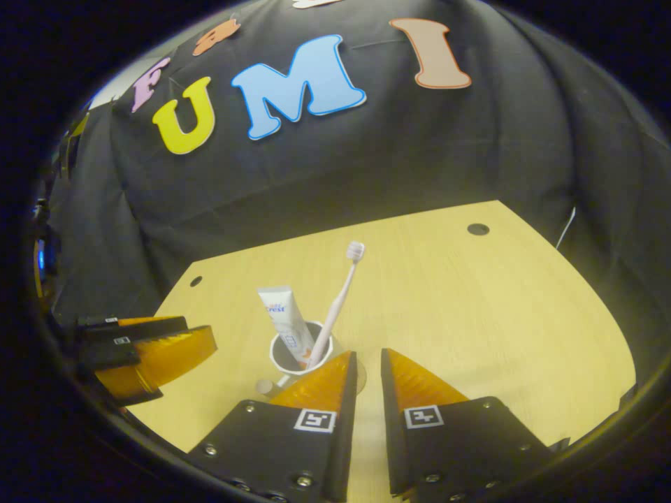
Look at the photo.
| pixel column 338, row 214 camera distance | 651 mm. |
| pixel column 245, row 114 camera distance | 489 mm. |
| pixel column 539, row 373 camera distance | 149 mm. |
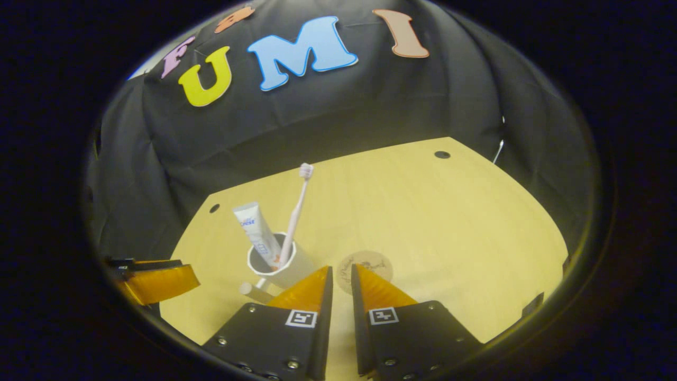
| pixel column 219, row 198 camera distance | 670 mm. |
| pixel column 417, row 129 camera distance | 533 mm. |
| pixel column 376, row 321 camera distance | 65 mm. |
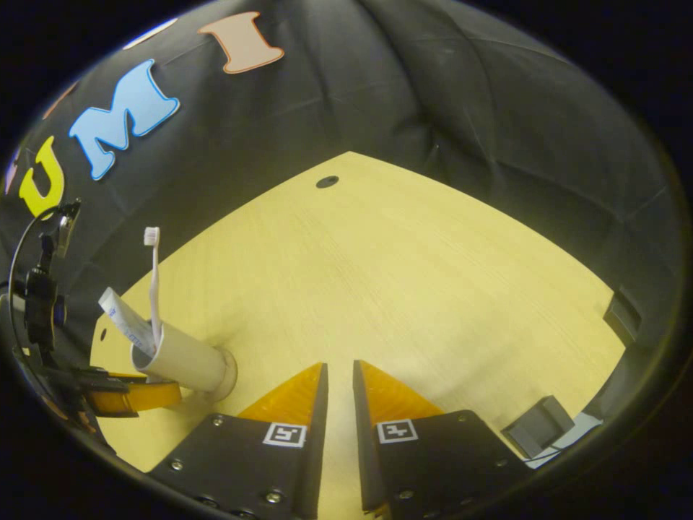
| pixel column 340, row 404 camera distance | 177 mm. |
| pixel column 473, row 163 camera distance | 492 mm. |
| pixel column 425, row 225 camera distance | 316 mm. |
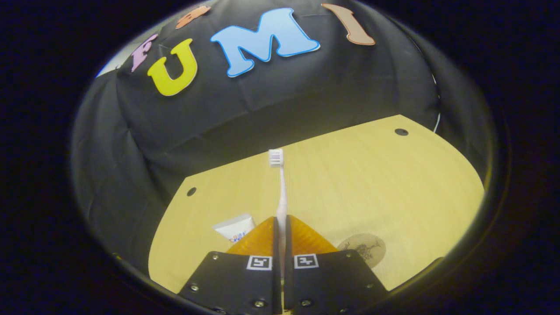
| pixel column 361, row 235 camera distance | 175 mm. |
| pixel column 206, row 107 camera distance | 486 mm. |
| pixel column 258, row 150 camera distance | 599 mm. |
